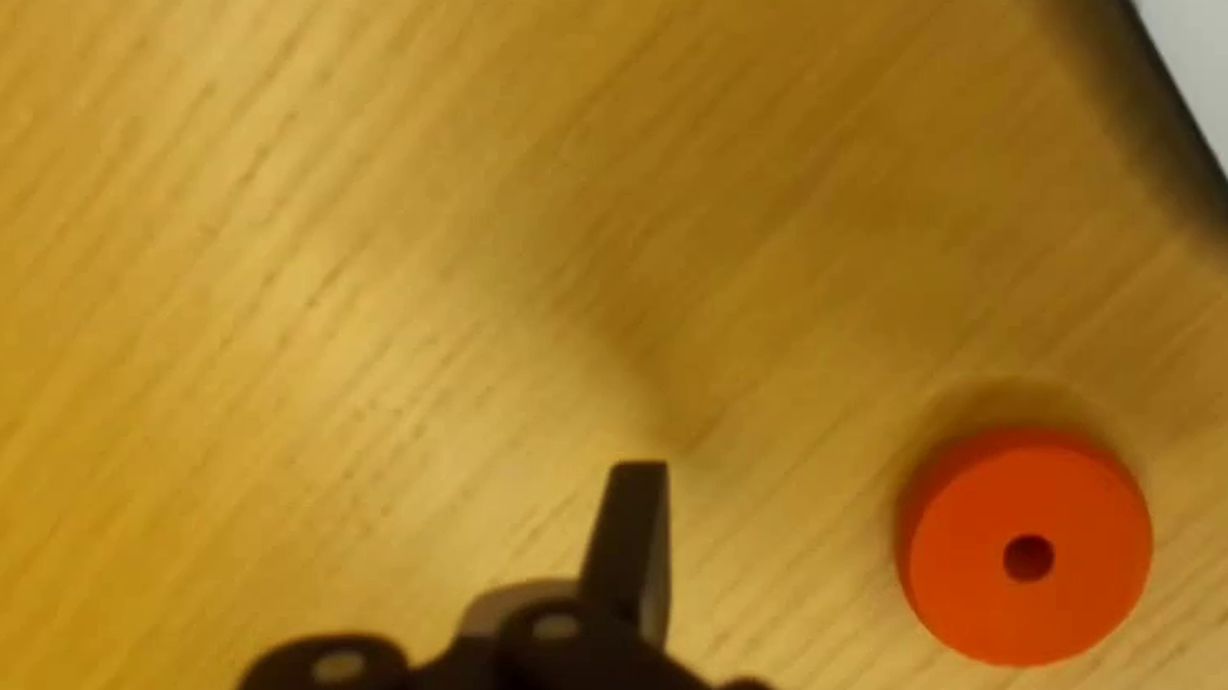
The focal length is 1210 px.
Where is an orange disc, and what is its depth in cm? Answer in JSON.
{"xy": [1025, 533], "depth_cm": 17.6}
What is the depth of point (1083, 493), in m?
0.168
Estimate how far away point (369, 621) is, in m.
0.184
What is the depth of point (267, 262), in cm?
16.8
